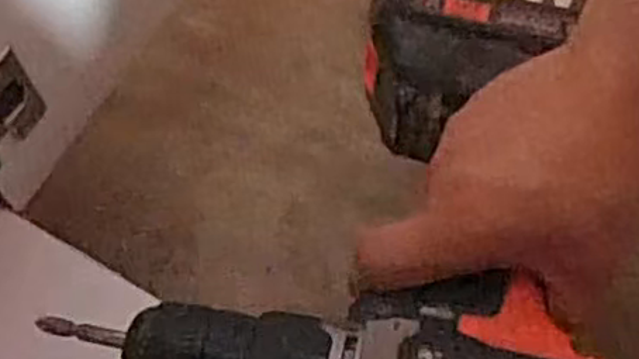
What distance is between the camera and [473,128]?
1.244ft

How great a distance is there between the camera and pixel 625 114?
335 mm

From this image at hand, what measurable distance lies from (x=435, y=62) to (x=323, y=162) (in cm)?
14.6

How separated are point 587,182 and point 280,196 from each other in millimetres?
242

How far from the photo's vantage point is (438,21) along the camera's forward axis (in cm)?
43.5

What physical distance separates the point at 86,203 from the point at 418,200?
0.192 m

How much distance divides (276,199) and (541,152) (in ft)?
0.762

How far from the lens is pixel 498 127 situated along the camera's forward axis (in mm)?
369

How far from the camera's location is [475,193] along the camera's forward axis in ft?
1.149

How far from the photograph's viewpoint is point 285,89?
575mm

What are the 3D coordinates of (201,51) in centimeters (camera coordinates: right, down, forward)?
(-7.2, -7.9, 57.6)

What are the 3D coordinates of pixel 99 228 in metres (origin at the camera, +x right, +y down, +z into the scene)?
(-0.126, 0.028, 0.529)

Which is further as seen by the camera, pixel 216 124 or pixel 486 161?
pixel 216 124

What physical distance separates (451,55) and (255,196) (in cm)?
16.9

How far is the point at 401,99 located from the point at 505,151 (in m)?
0.086

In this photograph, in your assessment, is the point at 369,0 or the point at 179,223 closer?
the point at 179,223

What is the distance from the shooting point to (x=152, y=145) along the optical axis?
1.803 ft

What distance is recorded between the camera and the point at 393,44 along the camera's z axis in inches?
17.22

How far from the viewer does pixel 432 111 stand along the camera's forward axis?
426mm

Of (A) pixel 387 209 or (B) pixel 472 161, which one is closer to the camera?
(B) pixel 472 161

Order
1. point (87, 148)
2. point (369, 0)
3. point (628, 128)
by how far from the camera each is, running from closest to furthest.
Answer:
1. point (628, 128)
2. point (87, 148)
3. point (369, 0)

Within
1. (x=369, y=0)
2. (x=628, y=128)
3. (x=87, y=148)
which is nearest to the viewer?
(x=628, y=128)

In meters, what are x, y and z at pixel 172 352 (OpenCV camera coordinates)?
(-0.056, 0.066, 0.356)
